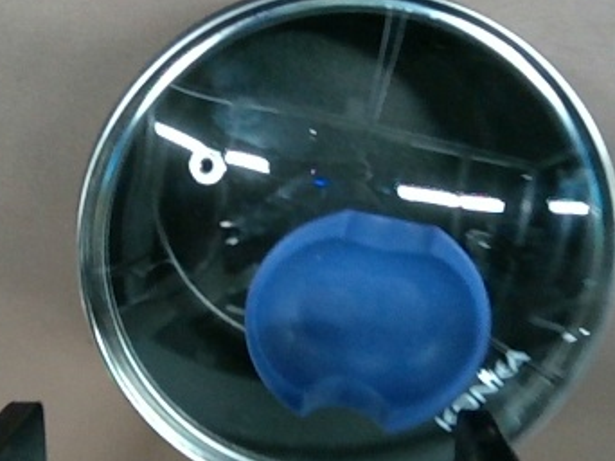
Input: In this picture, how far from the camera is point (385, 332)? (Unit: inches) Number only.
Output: 6.9
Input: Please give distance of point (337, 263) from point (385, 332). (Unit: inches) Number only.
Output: 0.8
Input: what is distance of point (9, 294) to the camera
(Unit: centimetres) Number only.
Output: 31.2
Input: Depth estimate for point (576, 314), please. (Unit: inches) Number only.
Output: 9.2
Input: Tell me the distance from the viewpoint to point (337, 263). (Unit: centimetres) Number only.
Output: 17.1
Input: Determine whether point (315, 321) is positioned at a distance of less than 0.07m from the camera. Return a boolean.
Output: False
